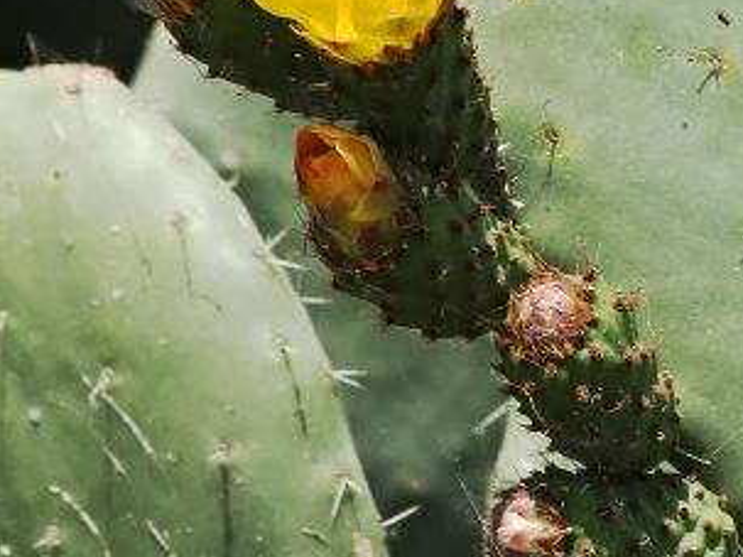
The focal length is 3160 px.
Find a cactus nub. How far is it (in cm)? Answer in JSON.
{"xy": [611, 548], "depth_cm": 72.4}
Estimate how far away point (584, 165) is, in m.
0.749
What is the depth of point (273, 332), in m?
0.831
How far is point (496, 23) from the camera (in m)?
0.754
